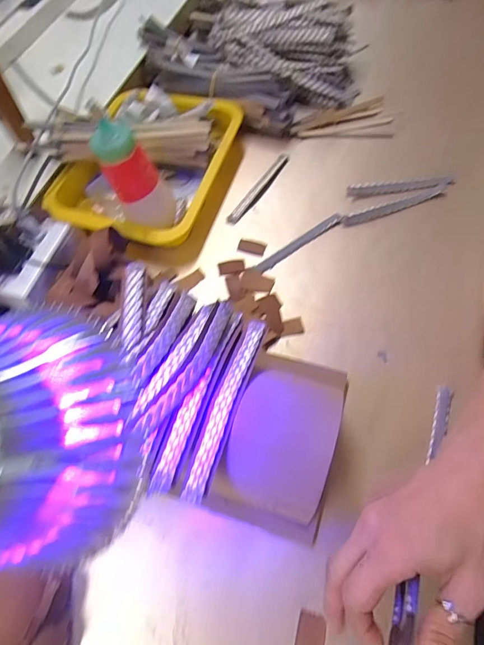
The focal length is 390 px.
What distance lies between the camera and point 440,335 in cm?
42.2

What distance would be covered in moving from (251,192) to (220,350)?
0.934 ft

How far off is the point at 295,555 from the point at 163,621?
11.8 cm

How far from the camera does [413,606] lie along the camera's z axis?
0.710ft

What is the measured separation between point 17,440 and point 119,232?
372mm

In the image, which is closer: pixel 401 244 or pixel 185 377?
pixel 185 377

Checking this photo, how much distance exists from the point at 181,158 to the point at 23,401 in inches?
17.89

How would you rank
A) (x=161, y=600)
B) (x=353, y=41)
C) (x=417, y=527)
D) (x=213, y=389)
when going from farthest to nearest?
1. (x=353, y=41)
2. (x=161, y=600)
3. (x=213, y=389)
4. (x=417, y=527)

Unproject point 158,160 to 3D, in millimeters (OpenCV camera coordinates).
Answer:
(-109, -212, 512)

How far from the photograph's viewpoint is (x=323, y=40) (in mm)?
548

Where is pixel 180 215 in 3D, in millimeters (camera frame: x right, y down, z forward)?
(-76, -133, 485)

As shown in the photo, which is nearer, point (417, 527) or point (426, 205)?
point (417, 527)

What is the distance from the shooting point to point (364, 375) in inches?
15.73

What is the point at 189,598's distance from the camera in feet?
1.064

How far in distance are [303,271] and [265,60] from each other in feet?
1.130

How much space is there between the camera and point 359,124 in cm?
57.2

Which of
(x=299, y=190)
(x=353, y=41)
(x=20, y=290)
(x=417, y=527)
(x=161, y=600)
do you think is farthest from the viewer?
(x=353, y=41)

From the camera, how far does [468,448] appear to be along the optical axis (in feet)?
0.879

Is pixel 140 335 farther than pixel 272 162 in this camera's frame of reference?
No

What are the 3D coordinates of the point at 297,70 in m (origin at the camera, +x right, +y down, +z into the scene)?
(0.081, -0.366, 0.569)

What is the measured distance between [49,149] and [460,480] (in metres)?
0.536

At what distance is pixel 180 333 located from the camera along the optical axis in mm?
293

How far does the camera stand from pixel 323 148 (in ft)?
1.831
